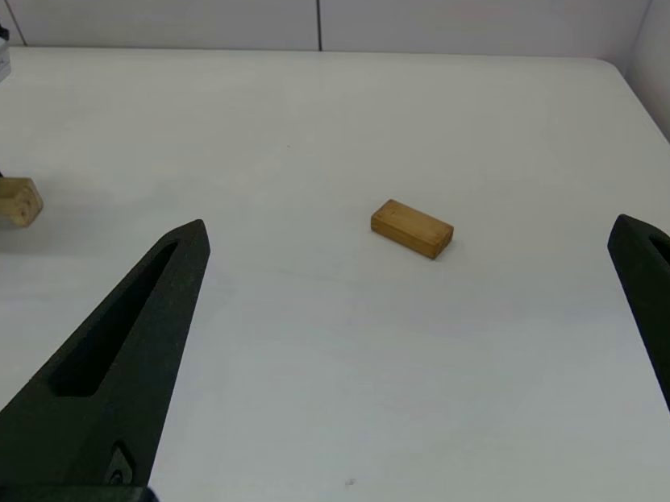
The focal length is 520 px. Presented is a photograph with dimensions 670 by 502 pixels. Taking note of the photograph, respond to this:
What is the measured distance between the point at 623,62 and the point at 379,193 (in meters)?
0.428

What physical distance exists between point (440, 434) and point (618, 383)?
0.118m

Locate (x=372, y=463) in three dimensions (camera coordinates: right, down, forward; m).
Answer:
(0.021, 0.116, 0.281)

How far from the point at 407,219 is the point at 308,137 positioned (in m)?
0.175

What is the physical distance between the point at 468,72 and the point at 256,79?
0.839 ft

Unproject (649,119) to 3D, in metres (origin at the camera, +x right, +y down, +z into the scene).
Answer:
(0.337, -0.141, 0.539)

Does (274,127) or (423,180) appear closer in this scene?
(423,180)

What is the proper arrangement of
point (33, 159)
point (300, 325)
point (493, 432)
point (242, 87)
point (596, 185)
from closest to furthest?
1. point (493, 432)
2. point (300, 325)
3. point (596, 185)
4. point (33, 159)
5. point (242, 87)

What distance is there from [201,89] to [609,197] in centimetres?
45.1

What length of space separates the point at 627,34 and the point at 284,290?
556mm

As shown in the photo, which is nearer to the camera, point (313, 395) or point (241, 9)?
point (313, 395)

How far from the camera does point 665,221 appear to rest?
0.418m

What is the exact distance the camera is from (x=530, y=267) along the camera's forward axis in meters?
0.385

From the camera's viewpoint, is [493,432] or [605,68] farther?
[605,68]

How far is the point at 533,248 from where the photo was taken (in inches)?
15.77

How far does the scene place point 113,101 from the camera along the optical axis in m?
0.596

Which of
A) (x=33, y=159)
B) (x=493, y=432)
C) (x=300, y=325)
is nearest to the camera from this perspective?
(x=493, y=432)

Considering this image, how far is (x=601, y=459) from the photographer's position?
0.907ft

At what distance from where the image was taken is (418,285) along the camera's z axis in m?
0.376

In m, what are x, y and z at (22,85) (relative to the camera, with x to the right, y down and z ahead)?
(-0.369, -0.197, 0.631)

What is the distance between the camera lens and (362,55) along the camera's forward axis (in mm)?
669

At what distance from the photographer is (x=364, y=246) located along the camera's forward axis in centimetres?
40.8

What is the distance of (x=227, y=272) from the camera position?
39.0cm
